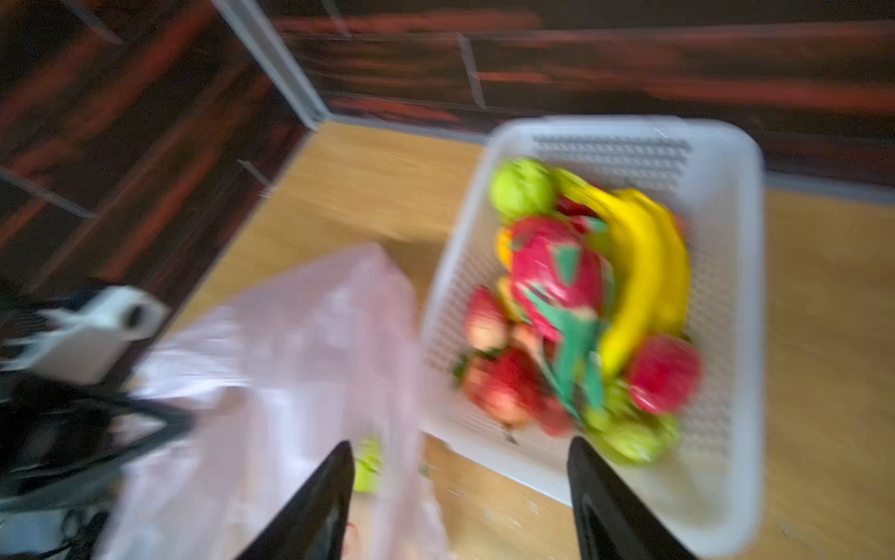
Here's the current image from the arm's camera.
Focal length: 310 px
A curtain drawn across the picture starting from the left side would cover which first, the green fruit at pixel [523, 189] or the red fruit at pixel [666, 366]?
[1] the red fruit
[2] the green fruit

2

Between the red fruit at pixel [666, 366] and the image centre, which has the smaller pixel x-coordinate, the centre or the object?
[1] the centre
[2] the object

1

